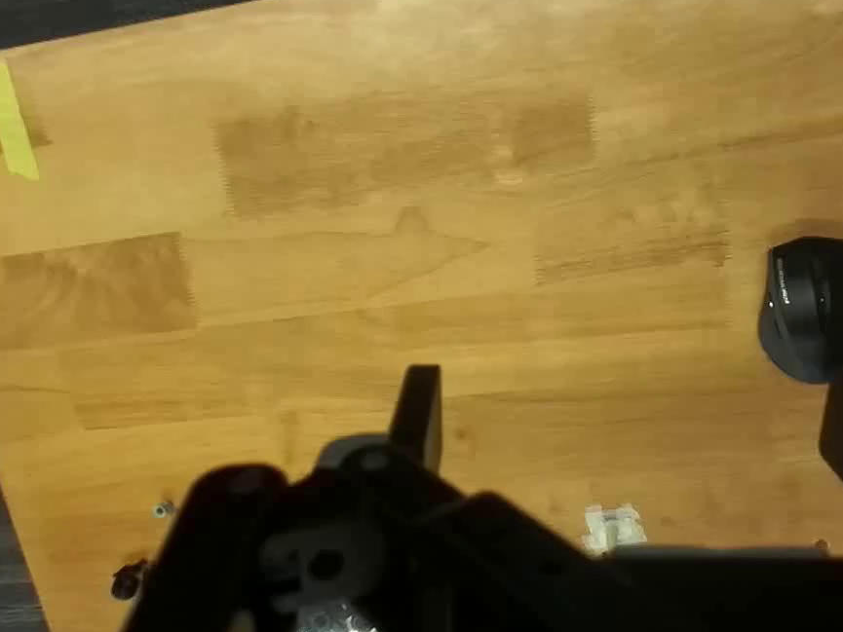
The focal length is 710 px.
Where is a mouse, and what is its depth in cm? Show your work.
Pixel: (813, 309)
Edge pixels: (814, 237), (814, 384)
Size in the image = 384 − 237 = 147 px
Actual size ≈ 10.0 cm
Distance = focal length × actual size / size in the image = 710 × 10.0 / 147 = 48.3 cm
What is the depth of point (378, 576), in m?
0.117
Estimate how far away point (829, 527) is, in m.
0.543
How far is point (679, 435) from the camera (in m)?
0.539
